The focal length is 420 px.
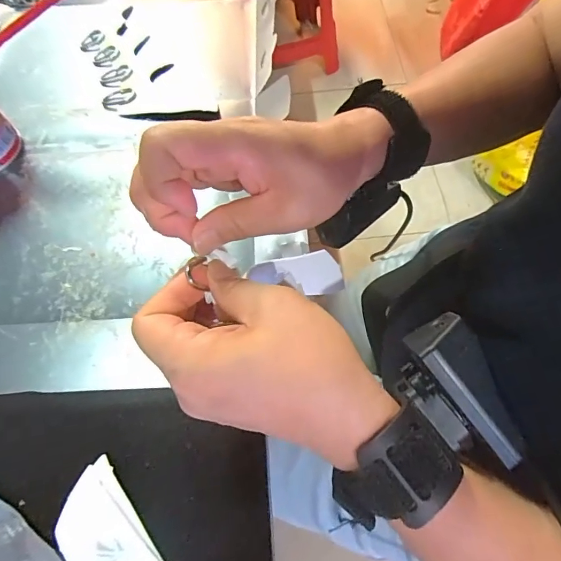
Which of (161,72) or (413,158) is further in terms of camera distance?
(161,72)

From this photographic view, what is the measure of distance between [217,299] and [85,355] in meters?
0.145

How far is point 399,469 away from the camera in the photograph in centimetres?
16.2

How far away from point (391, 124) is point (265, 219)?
0.089 metres

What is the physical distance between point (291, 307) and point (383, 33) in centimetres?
186.5

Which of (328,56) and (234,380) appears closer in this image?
(234,380)

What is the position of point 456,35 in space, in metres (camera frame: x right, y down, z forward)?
(0.593, -0.822, 1.363)

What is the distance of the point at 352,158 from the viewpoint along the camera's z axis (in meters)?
0.216

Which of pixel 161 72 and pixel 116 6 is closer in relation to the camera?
pixel 161 72

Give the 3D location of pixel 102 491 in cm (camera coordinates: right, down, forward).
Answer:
(-10.3, 12.3, 26.0)

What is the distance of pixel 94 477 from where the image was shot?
26.5 centimetres

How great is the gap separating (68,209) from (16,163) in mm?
78

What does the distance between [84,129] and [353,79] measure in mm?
1376

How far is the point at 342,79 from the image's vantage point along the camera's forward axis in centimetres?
150.7

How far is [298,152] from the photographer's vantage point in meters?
0.200

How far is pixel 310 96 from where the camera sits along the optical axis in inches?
57.95

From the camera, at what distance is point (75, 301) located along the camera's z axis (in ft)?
1.070

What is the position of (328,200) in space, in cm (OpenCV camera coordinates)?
(2.5, -4.2, 21.8)

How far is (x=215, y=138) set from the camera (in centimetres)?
19.0

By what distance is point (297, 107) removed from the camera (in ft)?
4.830

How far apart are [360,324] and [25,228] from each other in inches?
13.05

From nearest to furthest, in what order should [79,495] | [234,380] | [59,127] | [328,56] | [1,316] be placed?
[234,380] → [79,495] → [1,316] → [59,127] → [328,56]

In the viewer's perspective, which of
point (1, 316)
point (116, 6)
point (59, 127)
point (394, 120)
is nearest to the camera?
point (394, 120)
